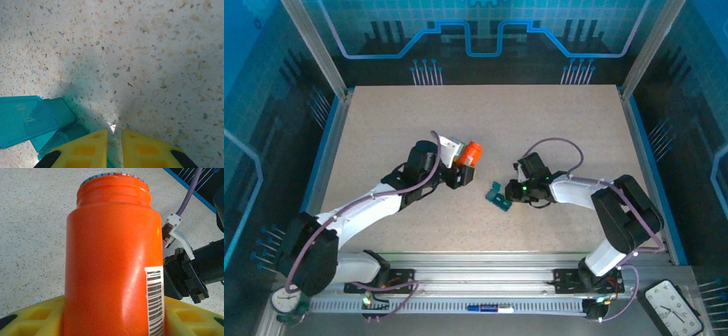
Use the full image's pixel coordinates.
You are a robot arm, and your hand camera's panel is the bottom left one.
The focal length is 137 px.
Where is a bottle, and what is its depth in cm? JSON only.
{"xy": [112, 265], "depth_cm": 5.3}
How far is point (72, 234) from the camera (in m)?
0.062
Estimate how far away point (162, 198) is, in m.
0.470
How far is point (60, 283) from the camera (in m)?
0.234
